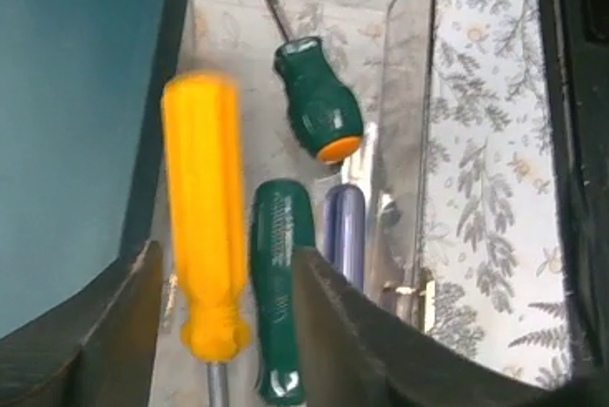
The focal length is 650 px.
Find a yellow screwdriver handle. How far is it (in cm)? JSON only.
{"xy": [201, 125], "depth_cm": 14.1}
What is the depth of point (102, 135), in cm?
24.7
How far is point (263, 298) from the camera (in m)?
0.283
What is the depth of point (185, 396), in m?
0.373
